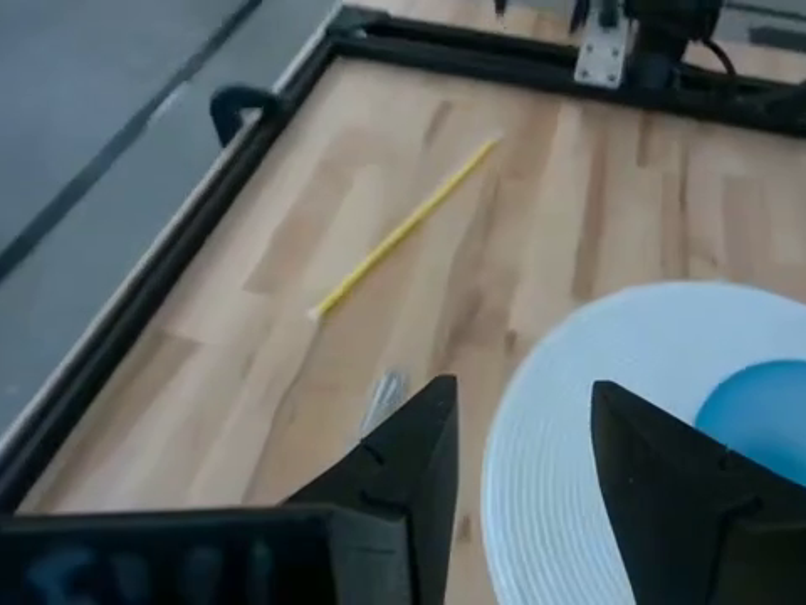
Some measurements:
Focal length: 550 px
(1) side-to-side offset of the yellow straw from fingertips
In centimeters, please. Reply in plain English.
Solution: The TCP must translate sideways to align with the yellow straw, by 6.6 centimeters to the left.
